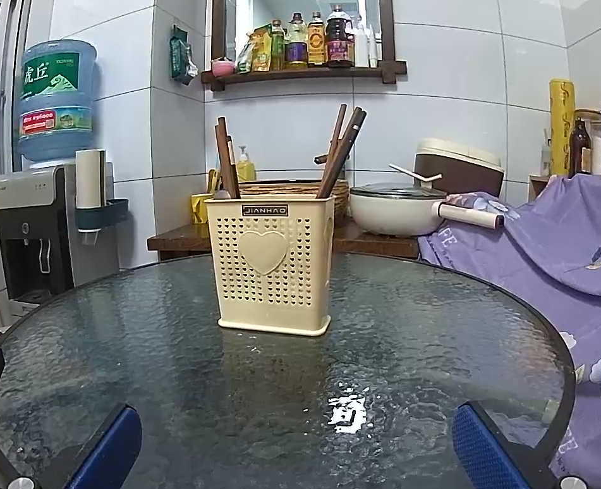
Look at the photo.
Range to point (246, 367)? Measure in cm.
About 37.0 cm.
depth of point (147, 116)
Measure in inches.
About 44.1 in from the camera.
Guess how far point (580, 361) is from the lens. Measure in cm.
56.4 cm or so.
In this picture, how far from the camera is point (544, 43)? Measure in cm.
Roughly 117.9 cm.
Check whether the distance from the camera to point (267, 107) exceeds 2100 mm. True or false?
False.
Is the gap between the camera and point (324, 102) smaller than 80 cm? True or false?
False.
